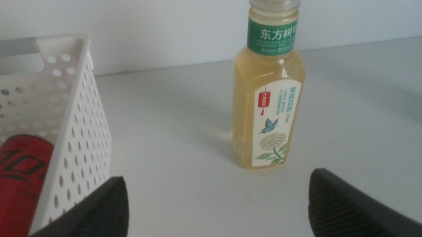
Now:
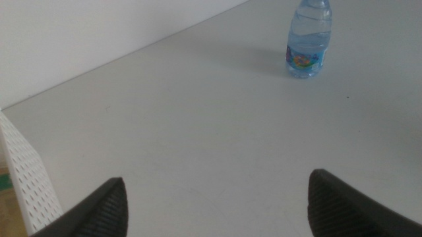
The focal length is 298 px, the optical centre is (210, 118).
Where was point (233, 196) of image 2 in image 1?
out of view
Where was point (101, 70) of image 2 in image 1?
[212, 71]
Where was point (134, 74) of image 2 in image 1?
hidden
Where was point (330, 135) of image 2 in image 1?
out of view
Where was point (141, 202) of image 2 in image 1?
out of view
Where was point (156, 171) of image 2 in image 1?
[255, 213]
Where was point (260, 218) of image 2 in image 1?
out of view
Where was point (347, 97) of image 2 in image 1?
out of view
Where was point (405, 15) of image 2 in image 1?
out of view
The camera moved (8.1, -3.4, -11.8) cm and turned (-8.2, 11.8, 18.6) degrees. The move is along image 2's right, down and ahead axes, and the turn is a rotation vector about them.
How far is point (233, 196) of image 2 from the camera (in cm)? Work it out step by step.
Match in image 1: out of view, so can't triangulate
Depth by eye ~ 39.5 cm
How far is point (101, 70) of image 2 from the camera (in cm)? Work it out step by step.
Match in image 1: (212, 71)
Lens distortion: small
Without the rotation = (212, 71) rotated by (8.2, -11.8, -18.6) degrees = (126, 37)
Disparity in y = 37 - 70 = -33 px
Pixels from centre = 37 - 118 = -81 px
Depth = (focal length * move down - pixels from centre * move ahead) / disparity = (298 * (-3.4) - (-81) * (-11.8)) / (-33) = (-1013.2 - 955.8) / (-33) = -1969 / (-33) = 59.7 cm
